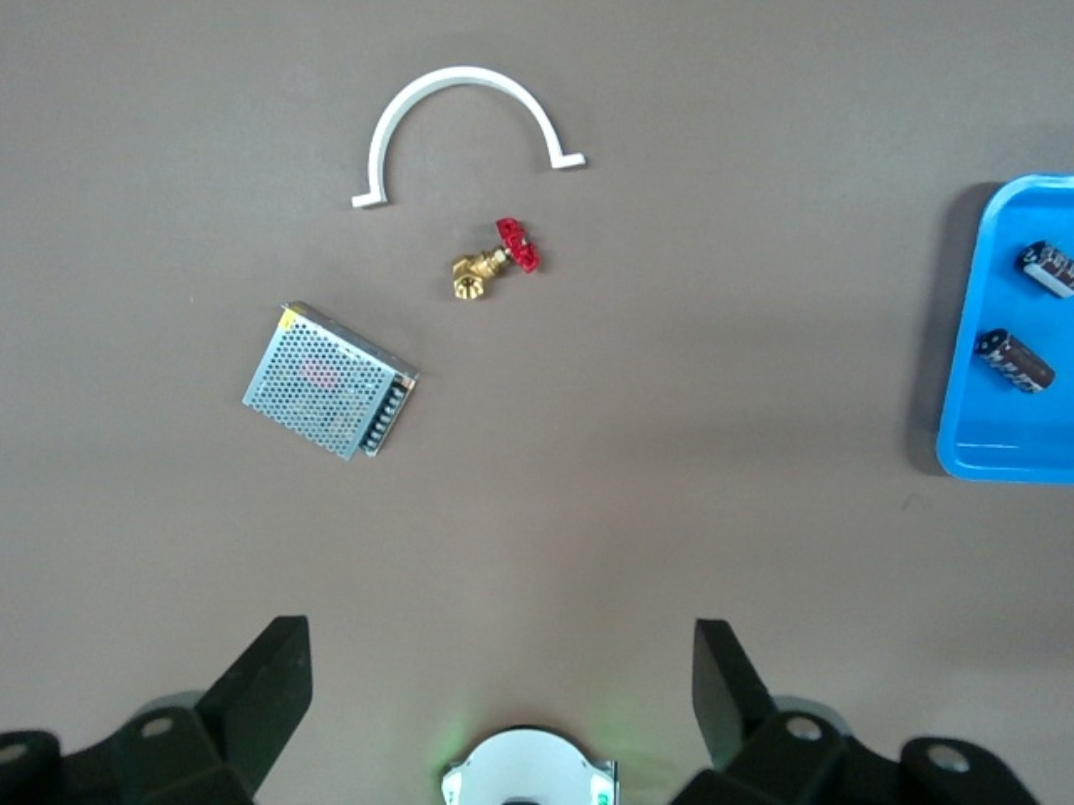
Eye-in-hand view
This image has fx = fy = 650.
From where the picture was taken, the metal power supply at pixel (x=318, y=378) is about 57.9 cm away.
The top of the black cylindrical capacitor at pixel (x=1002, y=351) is 3.0 cm above the table.
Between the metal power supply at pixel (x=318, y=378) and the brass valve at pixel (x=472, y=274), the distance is 16.8 cm.
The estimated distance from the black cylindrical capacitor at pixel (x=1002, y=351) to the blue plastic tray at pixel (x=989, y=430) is 8.5 cm.
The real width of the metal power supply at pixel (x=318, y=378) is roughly 12.7 cm.
